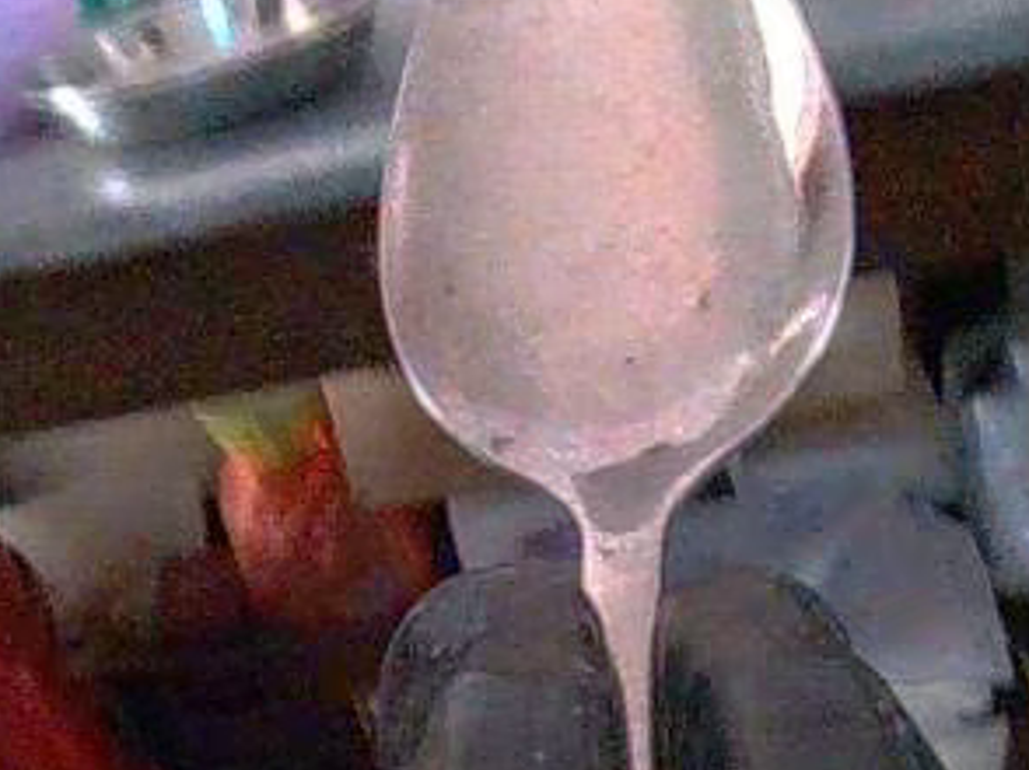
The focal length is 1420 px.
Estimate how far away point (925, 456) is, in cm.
107.6
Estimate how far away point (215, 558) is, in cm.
125.4
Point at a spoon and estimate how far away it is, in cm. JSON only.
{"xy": [614, 229], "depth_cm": 11.9}
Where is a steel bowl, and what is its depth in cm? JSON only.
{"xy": [110, 89], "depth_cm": 52.9}
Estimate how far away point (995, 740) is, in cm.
92.6
